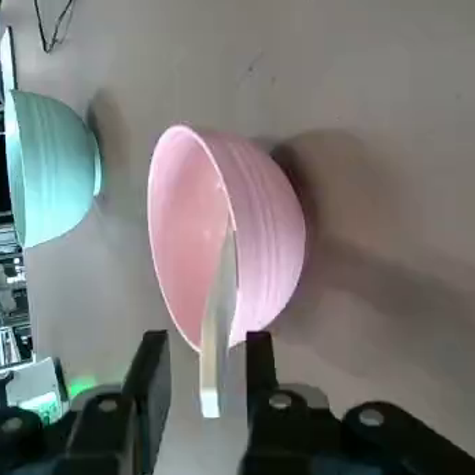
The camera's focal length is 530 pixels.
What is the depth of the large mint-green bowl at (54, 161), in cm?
63.2
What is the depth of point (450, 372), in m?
0.203
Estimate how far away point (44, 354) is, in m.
1.470
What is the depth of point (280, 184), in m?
0.258
